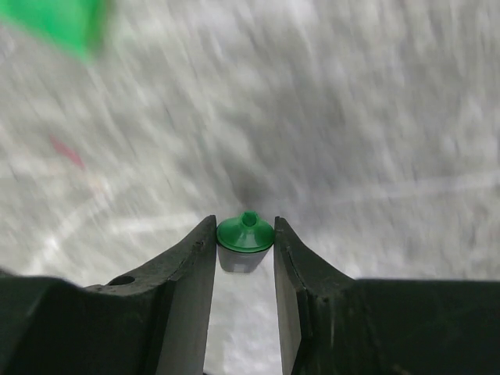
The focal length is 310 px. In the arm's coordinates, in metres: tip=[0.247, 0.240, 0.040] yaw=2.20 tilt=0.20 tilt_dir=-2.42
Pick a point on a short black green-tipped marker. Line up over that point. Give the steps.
Short black green-tipped marker: at (245, 233)
Spot straight below the gripper: (244, 224)
Offset right in the picture: about 0.002 m
Offset up in the picture: about 0.007 m, after correcting for the viewing angle (in raw pixels, the point is below the landing spot)
Picture right, in the arm's axes = (cos(yaw), sin(yaw)) = (cos(2.20), sin(2.20)) = (-0.589, 0.808)
Picture up, in the arm's axes = (-sin(yaw), cos(yaw)) = (-0.808, -0.589)
Move = offset right * picture right + offset up * picture up = 0.002 * (-0.589, 0.808) + 0.007 * (-0.808, -0.589) = (-0.007, -0.003) m
Target = tip + move = (0.247, 0.240) + (-0.007, -0.003) = (0.240, 0.237) m
Distance to move = sqrt((-0.007)^2 + (-0.003)^2) = 0.008 m
Already lined up (within 0.02 m)? 0.008 < 0.02, so yes
